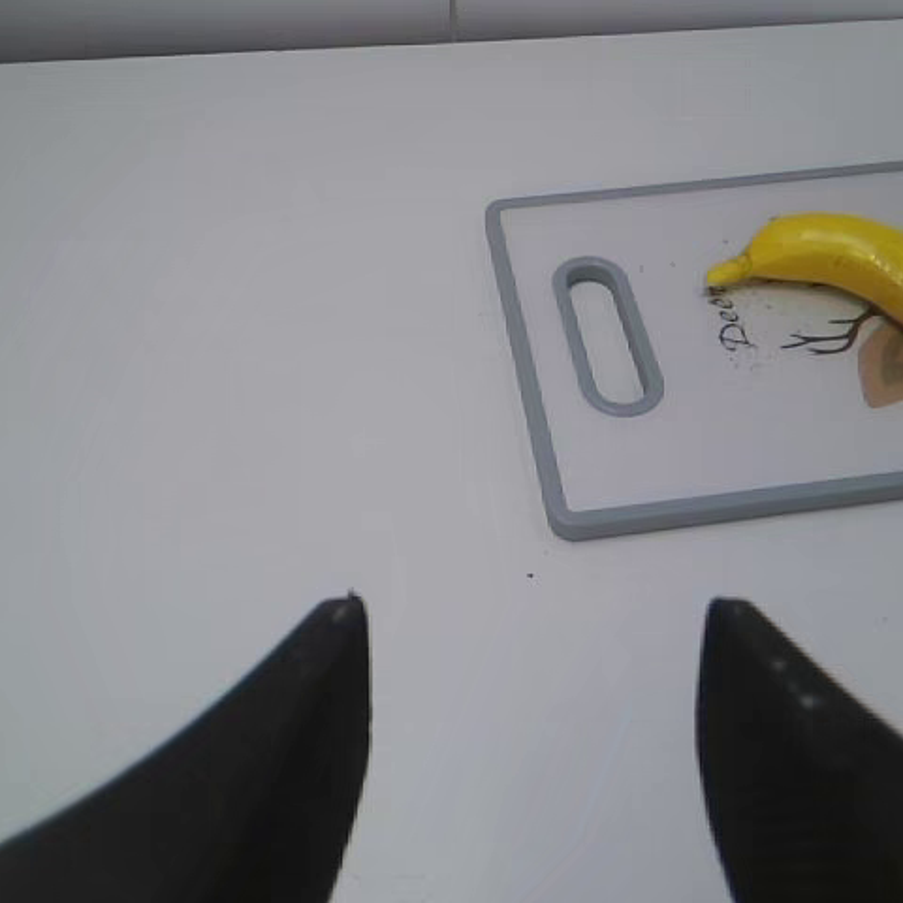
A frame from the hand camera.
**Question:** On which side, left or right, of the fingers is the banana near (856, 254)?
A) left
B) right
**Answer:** B

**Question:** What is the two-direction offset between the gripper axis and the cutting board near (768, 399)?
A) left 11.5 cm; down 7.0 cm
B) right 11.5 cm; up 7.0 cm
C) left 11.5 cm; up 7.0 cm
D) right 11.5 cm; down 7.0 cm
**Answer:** D

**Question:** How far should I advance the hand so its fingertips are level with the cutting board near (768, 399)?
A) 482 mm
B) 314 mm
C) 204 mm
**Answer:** B

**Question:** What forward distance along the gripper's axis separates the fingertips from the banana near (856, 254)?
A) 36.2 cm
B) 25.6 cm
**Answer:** A

